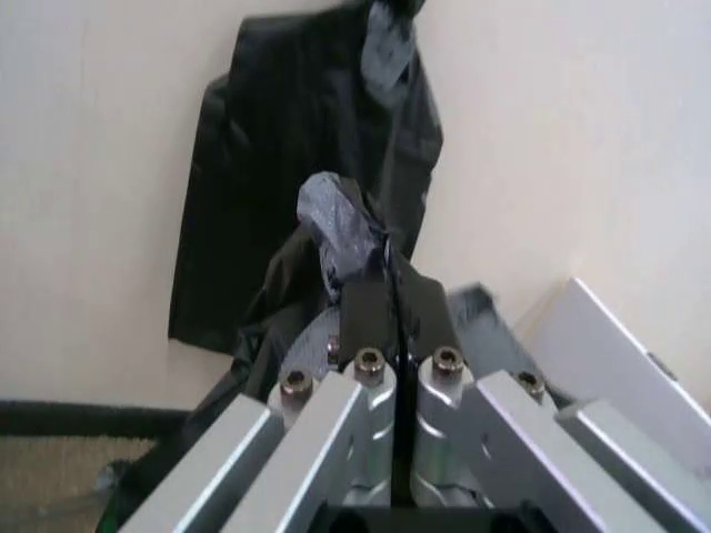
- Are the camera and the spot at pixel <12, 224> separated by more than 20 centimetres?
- yep
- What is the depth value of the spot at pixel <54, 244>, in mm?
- Looks like 402 millimetres.
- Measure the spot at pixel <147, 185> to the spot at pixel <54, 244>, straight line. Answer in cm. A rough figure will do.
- Roughly 12 centimetres in a straight line.
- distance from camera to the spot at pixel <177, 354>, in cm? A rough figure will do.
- Roughly 52 centimetres from the viewpoint.
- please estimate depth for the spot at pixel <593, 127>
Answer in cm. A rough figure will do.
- The spot at pixel <593, 127> sits about 56 centimetres away.
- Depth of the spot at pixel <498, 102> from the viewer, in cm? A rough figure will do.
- I'd say 49 centimetres.
